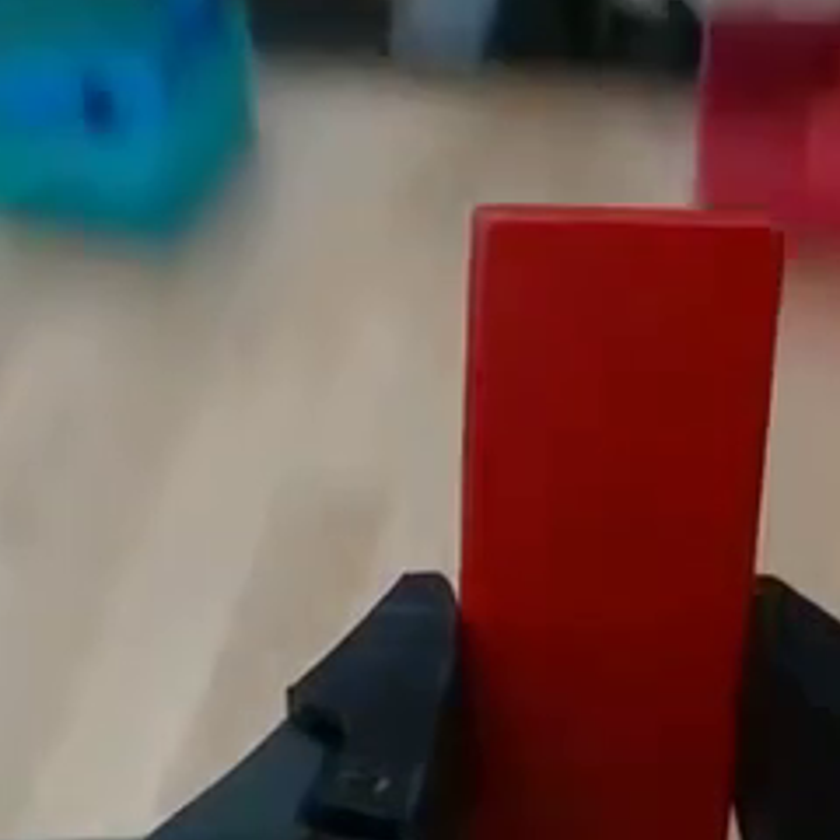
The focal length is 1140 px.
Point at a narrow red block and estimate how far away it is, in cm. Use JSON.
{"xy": [624, 295], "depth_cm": 9.2}
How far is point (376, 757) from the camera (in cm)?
7.1
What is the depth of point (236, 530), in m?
0.457
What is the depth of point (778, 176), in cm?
51.2
